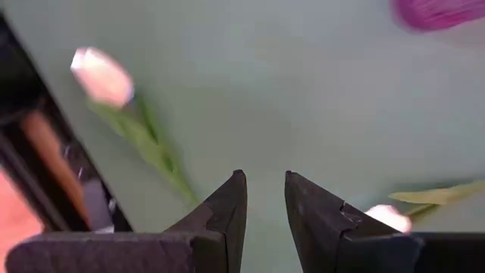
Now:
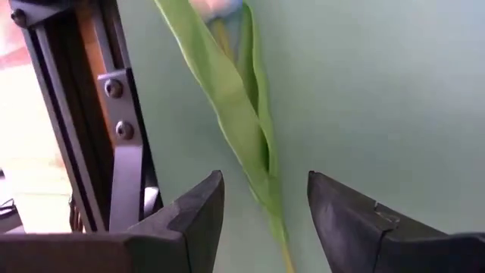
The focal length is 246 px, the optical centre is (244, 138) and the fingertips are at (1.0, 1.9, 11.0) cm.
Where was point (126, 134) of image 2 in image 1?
[87, 175]
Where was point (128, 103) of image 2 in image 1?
[83, 160]
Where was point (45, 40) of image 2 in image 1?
[2, 136]
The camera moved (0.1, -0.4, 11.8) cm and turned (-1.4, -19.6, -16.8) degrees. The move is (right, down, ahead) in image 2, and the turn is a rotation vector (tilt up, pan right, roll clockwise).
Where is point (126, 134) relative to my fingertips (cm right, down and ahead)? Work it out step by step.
Same point in image 1: (87, 175)
Lens distortion: small
Without the rotation = (87, 175) rotated by (1.4, 19.6, 16.8) degrees = (184, 135)
Shift in x = 184 − 126 = 58 px
Pixels from centre = 184 − 244 = -60 px
Depth = (focal length × move right − pixels from centre × move ahead) / shift = (246 × 0.1 − (-60) × 11.8) / 58 = (24.6 − (-708)) / 58 = 732.6 / 58 = 12.6 cm
Right of the camera = (x − centre x) × depth / focal length = (126 − 244) × 12.6 / 246 = -6.0 cm
Down from the camera = (y − centre y) × depth / focal length = (134 − 138) × 12.6 / 246 = -0.2 cm
Offset = (right, down, depth) − fingertips = (-6.0, -0.2, 12.6) − (1.0, 1.9, 11.0) = (-7.0, -2.1, 1.6) cm
Would closing now pinch that exact spot? no
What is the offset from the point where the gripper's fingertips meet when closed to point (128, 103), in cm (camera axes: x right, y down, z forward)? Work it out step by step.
Same point in image 1: (83, 160)
Lens distortion: small
Without the rotation = (83, 160) rotated by (1.4, 19.6, 16.8) degrees = (185, 122)
Shift in x = 185 − 128 = 57 px
Pixels from centre = 185 − 244 = -59 px
Depth = (focal length × move right − pixels from centre × move ahead) / shift = (246 × 0.1 − (-59) × 11.8) / 57 = (24.6 − (-696.2)) / 57 = 720.8 / 57 = 12.6 cm
Right of the camera = (x − centre x) × depth / focal length = (128 − 244) × 12.6 / 246 = -5.9 cm
Down from the camera = (y − centre y) × depth / focal length = (103 − 138) × 12.6 / 246 = -1.8 cm
Offset = (right, down, depth) − fingertips = (-5.9, -1.8, 12.6) − (1.0, 1.9, 11.0) = (-6.9, -3.7, 1.6) cm
Would closing now pinch that exact spot? no
